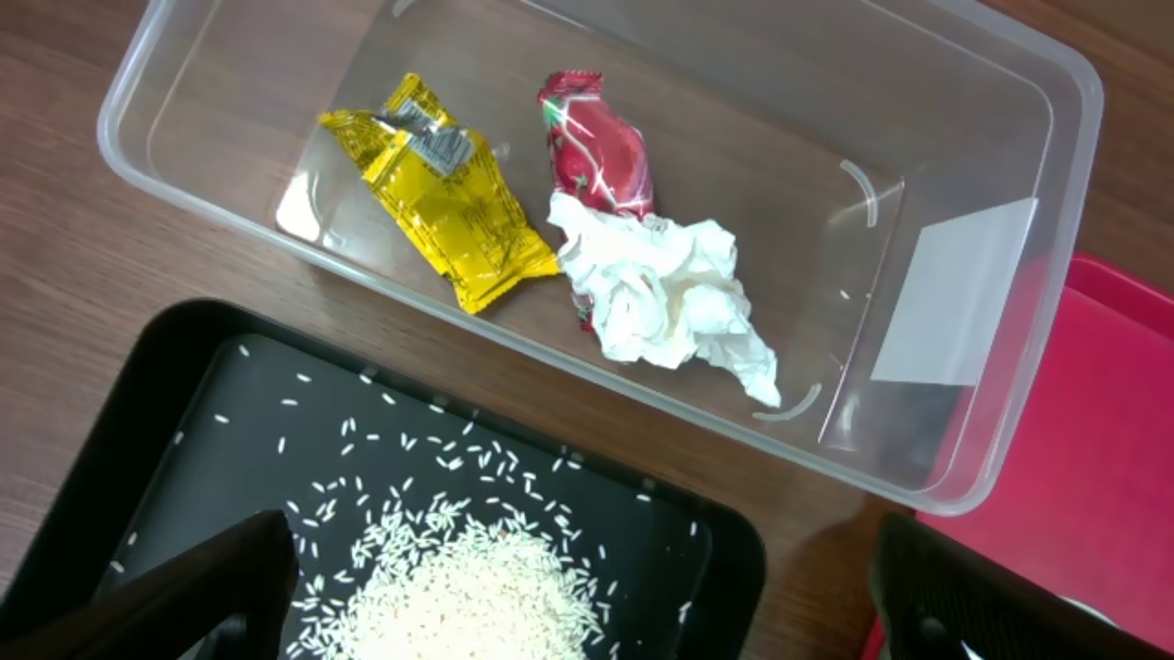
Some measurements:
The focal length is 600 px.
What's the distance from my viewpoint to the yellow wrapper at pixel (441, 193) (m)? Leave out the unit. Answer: 0.24
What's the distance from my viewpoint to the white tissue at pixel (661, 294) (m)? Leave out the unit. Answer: 0.24
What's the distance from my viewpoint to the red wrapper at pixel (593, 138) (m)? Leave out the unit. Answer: 0.26
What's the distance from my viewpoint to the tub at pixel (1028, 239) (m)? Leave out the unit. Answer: 0.23
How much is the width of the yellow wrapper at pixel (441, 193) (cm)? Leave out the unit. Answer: 5
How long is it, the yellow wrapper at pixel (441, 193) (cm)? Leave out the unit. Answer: 9
